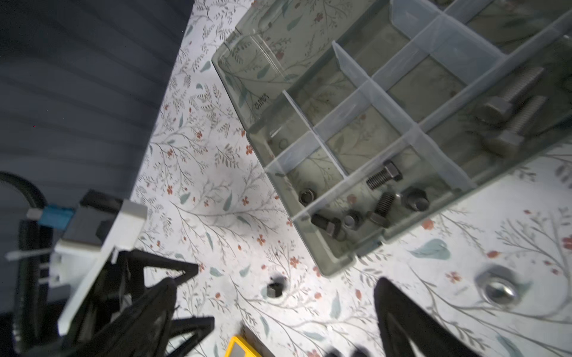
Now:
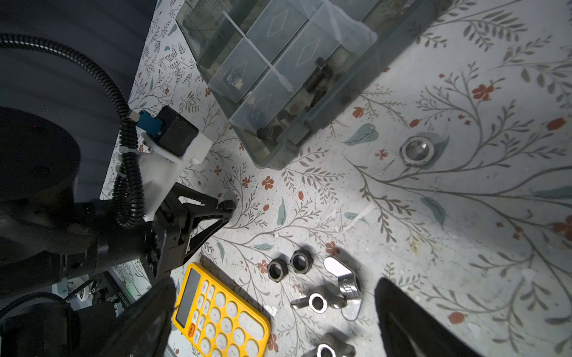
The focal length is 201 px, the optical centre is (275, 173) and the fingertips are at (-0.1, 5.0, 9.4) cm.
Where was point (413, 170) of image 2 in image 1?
[488, 304]
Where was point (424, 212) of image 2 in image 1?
[499, 351]
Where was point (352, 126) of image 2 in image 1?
[421, 237]
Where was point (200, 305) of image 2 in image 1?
out of view
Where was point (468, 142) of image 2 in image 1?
[554, 292]
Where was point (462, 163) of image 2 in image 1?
[546, 312]
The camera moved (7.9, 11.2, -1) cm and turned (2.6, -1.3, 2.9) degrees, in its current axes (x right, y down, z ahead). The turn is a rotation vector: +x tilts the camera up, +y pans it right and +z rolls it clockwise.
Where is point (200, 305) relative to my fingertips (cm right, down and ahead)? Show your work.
In image 1: out of view, so can't triangulate
Depth ≈ 26.2 cm
Right of the camera ≈ -9.8 cm
Down from the camera ≈ 16.1 cm
From the fingertips = (right, down, depth) - fingertips = (-9.8, 16.1, 26.2) - (-0.1, 5.0, 9.4) = (-9.7, 11.1, 16.8) cm
Between the fingers? no
